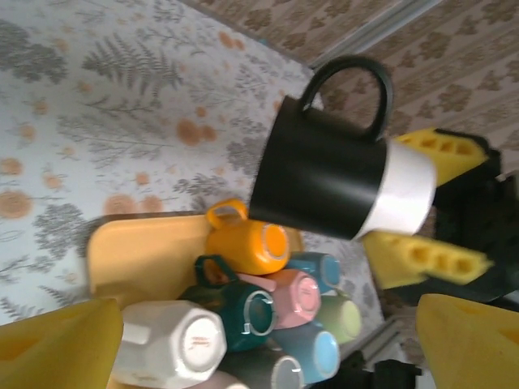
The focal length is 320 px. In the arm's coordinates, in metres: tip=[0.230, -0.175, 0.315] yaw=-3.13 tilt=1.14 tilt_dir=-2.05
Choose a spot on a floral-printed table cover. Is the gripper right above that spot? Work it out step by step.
Floral-printed table cover: pixel (139, 105)
Going straight down, the gripper lands at: (26, 342)
Error right in the picture ≈ 0.048 m
Error up in the picture ≈ 0.304 m
Picture right, in the arm's axes = (cos(yaw), sin(yaw)) = (cos(-3.13), sin(-3.13)) = (-1.000, -0.012)
Picture up, in the arm's axes = (-sin(yaw), cos(yaw)) = (0.012, -1.000)
Move = error right × picture right + error up × picture up = 0.048 × (-1.000, -0.012) + 0.304 × (0.012, -1.000) = (-0.044, -0.305) m
Target = tip + move = (0.230, -0.175) + (-0.044, -0.305) = (0.186, -0.480) m
Distance to move = √((-0.044)² + (-0.305)²) = 0.308 m
Lined up (within 0.02 m)? 0.308 ≥ 0.02, so no
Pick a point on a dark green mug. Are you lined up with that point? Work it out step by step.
Dark green mug: pixel (244, 305)
Going straight down, the gripper lands at: (26, 342)
Error right in the picture ≈ 0.160 m
Error up in the picture ≈ 0.035 m
Picture right, in the arm's axes = (cos(yaw), sin(yaw)) = (cos(-3.13), sin(-3.13)) = (-1.000, -0.012)
Picture up, in the arm's axes = (-sin(yaw), cos(yaw)) = (0.012, -1.000)
Move = error right × picture right + error up × picture up = 0.160 × (-1.000, -0.012) + 0.035 × (0.012, -1.000) = (-0.160, -0.037) m
Target = tip + move = (0.230, -0.175) + (-0.160, -0.037) = (0.070, -0.212) m
Distance to move = √((-0.160)² + (-0.037)²) = 0.164 m
Lined up (within 0.02 m)? 0.164 ≥ 0.02, so no
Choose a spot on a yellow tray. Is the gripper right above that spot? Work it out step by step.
Yellow tray: pixel (141, 258)
Going straight down, the gripper lands at: (26, 342)
Error right in the picture ≈ 0.090 m
Error up in the picture ≈ 0.093 m
Picture right, in the arm's axes = (cos(yaw), sin(yaw)) = (cos(-3.13), sin(-3.13)) = (-1.000, -0.012)
Picture up, in the arm's axes = (-sin(yaw), cos(yaw)) = (0.012, -1.000)
Move = error right × picture right + error up × picture up = 0.090 × (-1.000, -0.012) + 0.093 × (0.012, -1.000) = (-0.089, -0.094) m
Target = tip + move = (0.230, -0.175) + (-0.089, -0.094) = (0.141, -0.269) m
Distance to move = √((-0.089)² + (-0.094)²) = 0.129 m
Lined up (within 0.02 m)? 0.129 ≥ 0.02, so no
